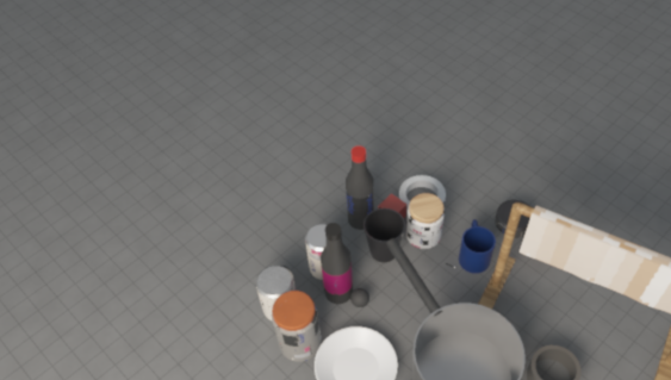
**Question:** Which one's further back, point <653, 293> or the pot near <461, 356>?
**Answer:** The pot near <461, 356>.

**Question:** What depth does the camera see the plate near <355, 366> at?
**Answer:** 1.29 m.

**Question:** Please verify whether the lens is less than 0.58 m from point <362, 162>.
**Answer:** No.

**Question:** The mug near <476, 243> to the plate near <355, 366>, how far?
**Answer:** 0.38 m.

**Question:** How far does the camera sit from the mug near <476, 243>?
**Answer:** 1.43 m.

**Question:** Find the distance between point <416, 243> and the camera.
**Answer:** 1.44 m.

